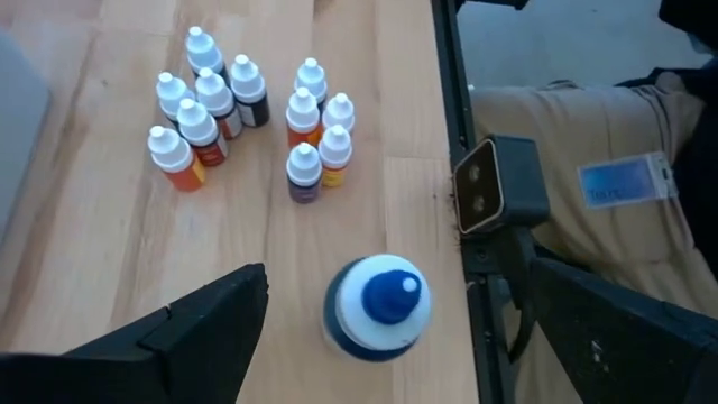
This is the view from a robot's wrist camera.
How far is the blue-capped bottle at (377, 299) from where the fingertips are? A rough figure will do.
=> Approximately 0.02 meters.
